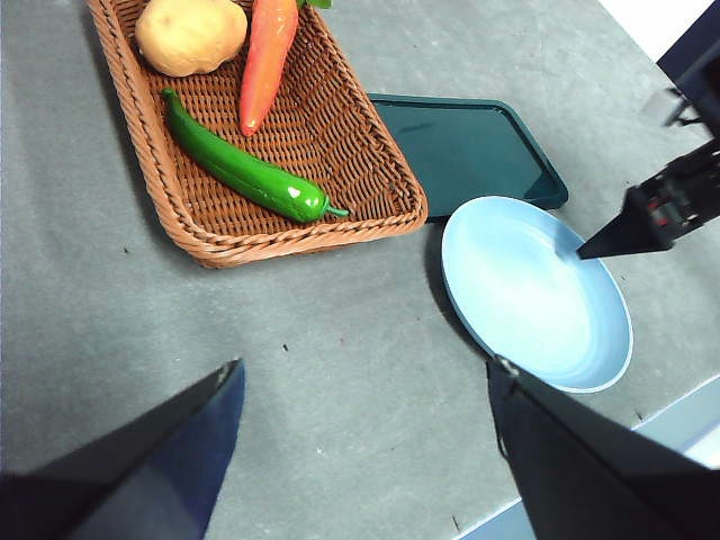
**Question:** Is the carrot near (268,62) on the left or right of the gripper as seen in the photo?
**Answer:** Left.

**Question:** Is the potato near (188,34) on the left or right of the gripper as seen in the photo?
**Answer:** Left.

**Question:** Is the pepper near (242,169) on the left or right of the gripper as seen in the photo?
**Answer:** Left.

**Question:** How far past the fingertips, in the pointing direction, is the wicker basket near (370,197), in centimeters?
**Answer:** 28.6 cm.

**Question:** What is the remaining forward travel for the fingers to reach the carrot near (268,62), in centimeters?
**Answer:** 33.4 cm.

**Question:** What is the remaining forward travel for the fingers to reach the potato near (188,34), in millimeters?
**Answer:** 307 mm.

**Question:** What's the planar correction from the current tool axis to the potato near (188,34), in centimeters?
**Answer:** Left 13.5 cm and up 10.3 cm.

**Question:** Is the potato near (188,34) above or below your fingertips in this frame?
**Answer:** Above.

